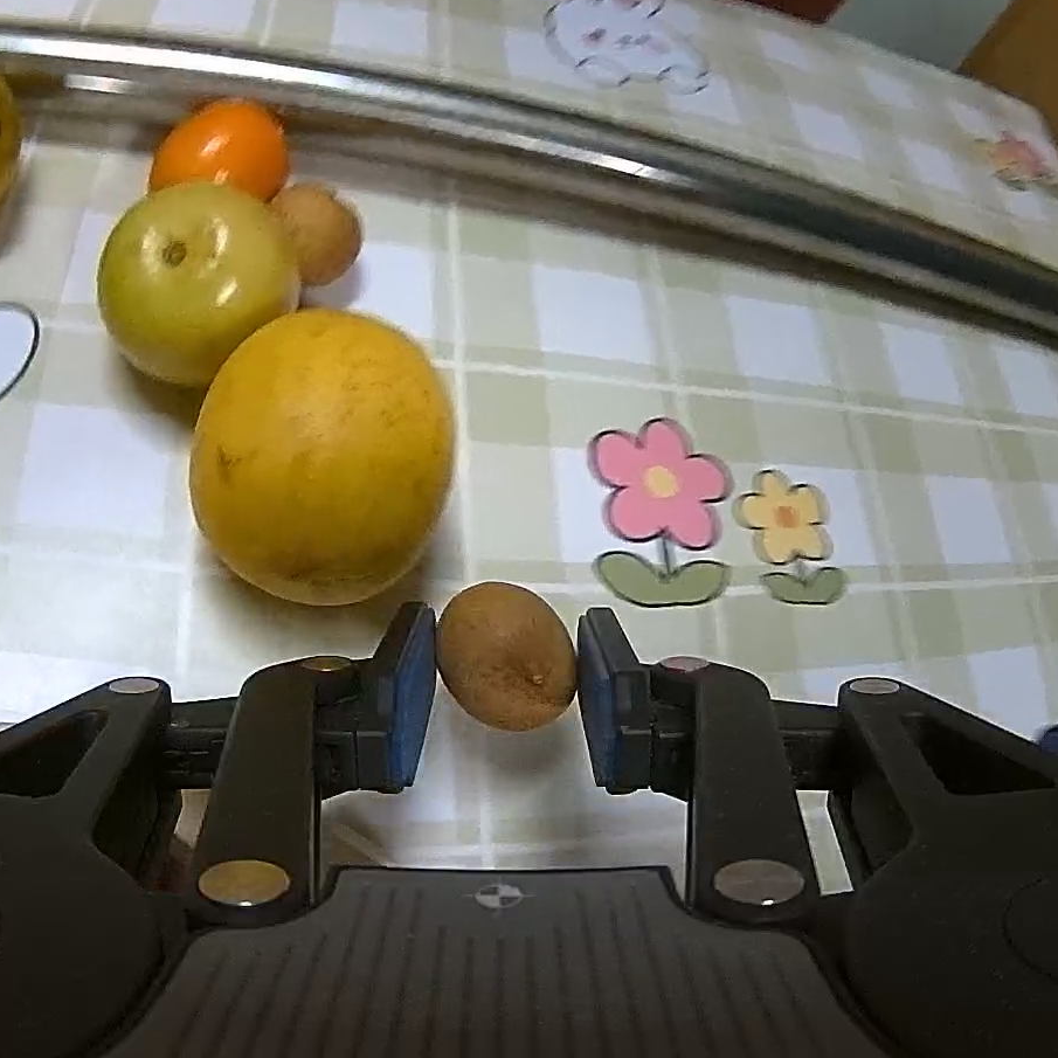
To guard the yellow-green fruit at <319, 474> against a sideways collision with the small brown fruit at <507, 658>, on which side of the yellow-green fruit at <319, 474> should a bumper go, left or right?

right

If the wrist camera were aimed at the yellow-green fruit at <319, 474>, which way should it pan to aim at the small brown fruit at <507, 658>, left or right?

right

